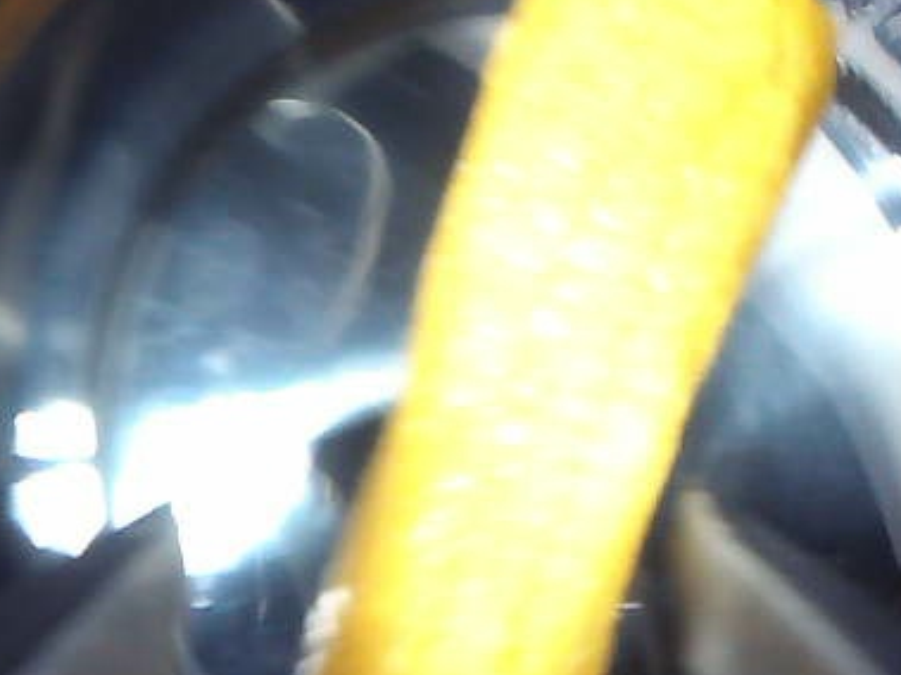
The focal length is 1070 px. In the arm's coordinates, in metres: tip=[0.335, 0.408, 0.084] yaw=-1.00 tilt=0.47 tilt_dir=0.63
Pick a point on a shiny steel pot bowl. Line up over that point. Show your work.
Shiny steel pot bowl: at (46, 274)
Spot straight below the gripper: (436, 515)
Gap right in the image ≈ -0.055 m
Gap up in the image ≈ 0.032 m
Image right, in the arm's axes = (cos(yaw), sin(yaw)) = (cos(-1.00), sin(-1.00)) = (0.540, -0.841)
Image up, in the arm's axes = (-sin(yaw), cos(yaw)) = (0.841, 0.540)
Move = gap right × image right + gap up × image up = -0.055 × (0.540, -0.841) + 0.032 × (0.841, 0.540) = (-0.003, 0.064) m
Target = tip + move = (0.335, 0.408) + (-0.003, 0.064) = (0.332, 0.472) m
Length of the move = √((-0.003)² + 0.064²) = 0.064 m
Lined up to begin with (within 0.02 m)? 0.064 ≥ 0.02, so no
